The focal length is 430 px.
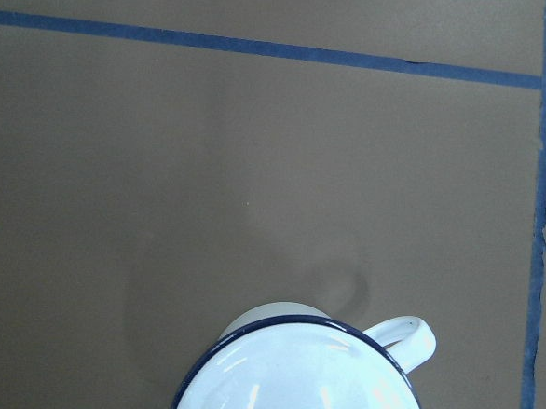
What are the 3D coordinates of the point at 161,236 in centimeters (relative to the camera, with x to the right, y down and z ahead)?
(-7.2, 2.1, 28.2)

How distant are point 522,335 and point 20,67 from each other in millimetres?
377

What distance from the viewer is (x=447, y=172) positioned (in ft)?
0.96

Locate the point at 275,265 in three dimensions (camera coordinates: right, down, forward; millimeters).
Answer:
(2, 40, 282)

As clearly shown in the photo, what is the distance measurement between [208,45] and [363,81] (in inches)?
4.27

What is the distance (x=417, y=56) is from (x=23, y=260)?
0.29 m

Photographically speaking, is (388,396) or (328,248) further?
(328,248)

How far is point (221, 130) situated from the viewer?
290 millimetres

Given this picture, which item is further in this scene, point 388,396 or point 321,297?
point 321,297

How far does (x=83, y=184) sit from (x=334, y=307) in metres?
0.18

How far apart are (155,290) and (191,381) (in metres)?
0.11

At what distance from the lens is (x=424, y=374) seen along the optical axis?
0.28 m

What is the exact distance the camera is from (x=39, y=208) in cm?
28.1

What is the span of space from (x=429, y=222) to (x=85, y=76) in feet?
0.82

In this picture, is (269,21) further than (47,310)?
Yes

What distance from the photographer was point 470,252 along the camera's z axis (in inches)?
11.30

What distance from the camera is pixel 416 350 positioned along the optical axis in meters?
0.21

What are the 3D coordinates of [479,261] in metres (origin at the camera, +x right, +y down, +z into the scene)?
(0.136, 0.038, 0.287)

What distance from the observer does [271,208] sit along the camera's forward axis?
28.6 cm

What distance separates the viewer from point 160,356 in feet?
0.90

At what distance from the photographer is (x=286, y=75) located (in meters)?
0.29
